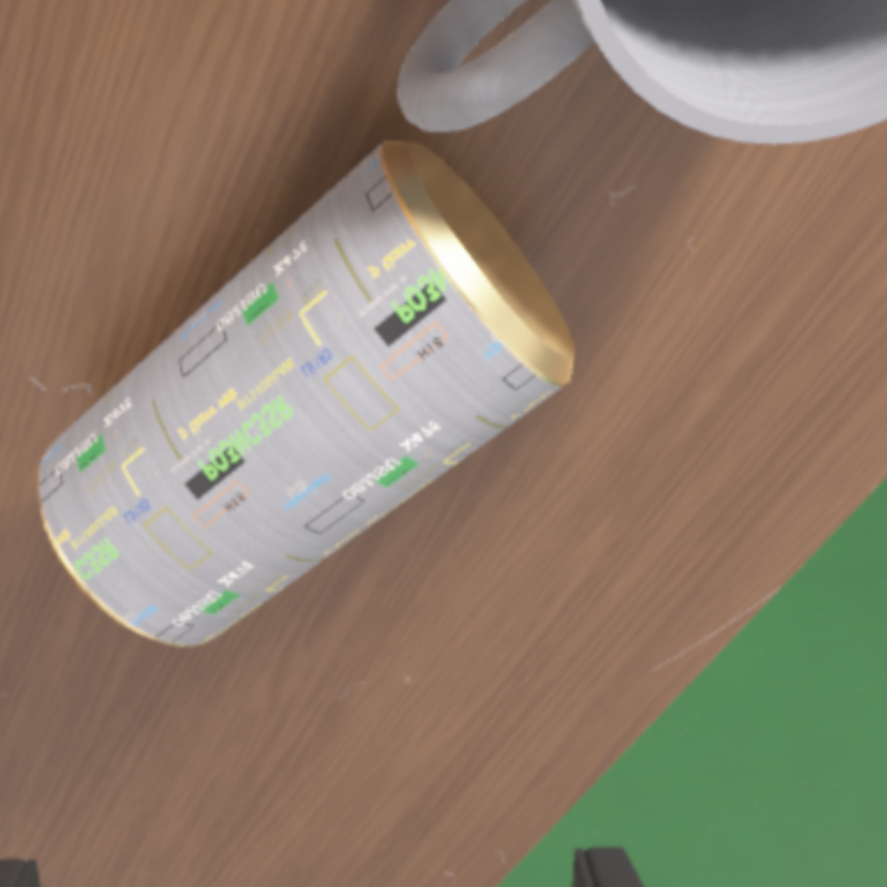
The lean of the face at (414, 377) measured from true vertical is 82°.
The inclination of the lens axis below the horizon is 55°.
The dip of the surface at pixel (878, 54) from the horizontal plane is 89°.
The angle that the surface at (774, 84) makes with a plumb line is 1°.
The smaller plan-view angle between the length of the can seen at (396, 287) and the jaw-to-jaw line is 40°.
